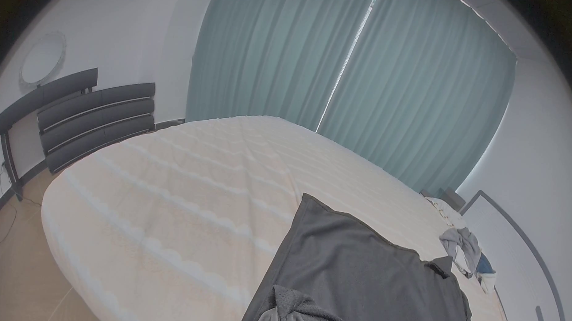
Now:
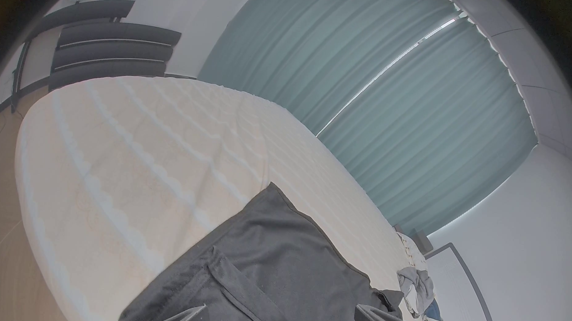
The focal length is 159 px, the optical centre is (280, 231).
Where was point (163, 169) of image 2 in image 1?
[211, 213]
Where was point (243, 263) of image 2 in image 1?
[313, 273]
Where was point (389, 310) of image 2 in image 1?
[444, 277]
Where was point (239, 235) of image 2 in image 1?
[299, 249]
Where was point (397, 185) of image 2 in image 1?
[409, 151]
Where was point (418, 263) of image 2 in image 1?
[456, 222]
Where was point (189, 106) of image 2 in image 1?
[201, 147]
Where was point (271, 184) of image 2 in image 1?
[304, 194]
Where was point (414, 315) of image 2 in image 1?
[468, 275]
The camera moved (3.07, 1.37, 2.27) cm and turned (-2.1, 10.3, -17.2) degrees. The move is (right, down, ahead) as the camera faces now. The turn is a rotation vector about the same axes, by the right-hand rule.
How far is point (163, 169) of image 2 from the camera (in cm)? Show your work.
Same point in image 1: (211, 213)
Lens distortion: too large to triangulate
Depth by eye ≈ 16.7 cm
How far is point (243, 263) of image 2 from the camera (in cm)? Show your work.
Same point in image 1: (313, 273)
Lens distortion: small
Without the rotation = (313, 273) rotated by (2.1, -10.3, 17.2) degrees = (272, 270)
Shift in x = 272 - 243 = 29 px
Pixels from centre = 272 - 280 = -8 px
Depth = (focal length · move right - pixels from centre · move ahead) / shift = (159 · 3.07 - (-8) · 2.27) / 29 = (488.13 - (-18.16)) / 29 = 506.29 / 29 = 17.5 cm
